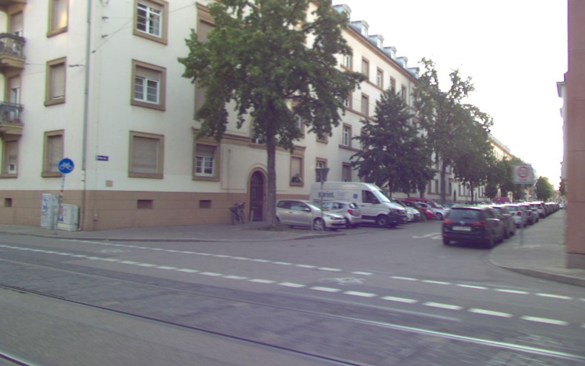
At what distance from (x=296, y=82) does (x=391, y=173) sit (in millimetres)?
17571

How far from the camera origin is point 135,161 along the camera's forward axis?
23664 millimetres

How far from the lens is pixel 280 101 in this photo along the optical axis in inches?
769

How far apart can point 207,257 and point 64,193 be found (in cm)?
1252

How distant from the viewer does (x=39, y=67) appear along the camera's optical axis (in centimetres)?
2492

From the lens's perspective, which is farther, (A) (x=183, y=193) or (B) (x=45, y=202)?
(A) (x=183, y=193)

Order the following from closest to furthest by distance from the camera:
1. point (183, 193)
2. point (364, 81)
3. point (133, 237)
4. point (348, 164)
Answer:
point (133, 237), point (364, 81), point (183, 193), point (348, 164)

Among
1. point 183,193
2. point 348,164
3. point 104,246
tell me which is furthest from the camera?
point 348,164

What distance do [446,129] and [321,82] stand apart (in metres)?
31.6

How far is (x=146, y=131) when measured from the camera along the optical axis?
2389cm

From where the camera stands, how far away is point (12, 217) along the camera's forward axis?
1026 inches

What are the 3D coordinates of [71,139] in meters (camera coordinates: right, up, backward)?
(-9.50, 1.85, -22.81)

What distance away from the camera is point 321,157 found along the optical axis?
3583 cm

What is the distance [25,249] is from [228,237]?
275 inches

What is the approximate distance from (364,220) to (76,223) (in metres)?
14.3

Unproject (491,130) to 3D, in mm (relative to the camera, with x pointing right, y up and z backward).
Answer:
(21199, 5375, -50412)

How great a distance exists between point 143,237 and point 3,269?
8693 mm

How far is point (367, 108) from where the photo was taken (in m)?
44.1

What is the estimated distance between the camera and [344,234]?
78.9ft

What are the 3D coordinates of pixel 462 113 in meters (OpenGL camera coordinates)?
(17.64, 7.08, -49.58)

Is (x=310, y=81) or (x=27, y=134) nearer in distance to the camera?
(x=310, y=81)

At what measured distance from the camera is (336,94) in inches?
909

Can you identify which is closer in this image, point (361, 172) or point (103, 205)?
point (103, 205)
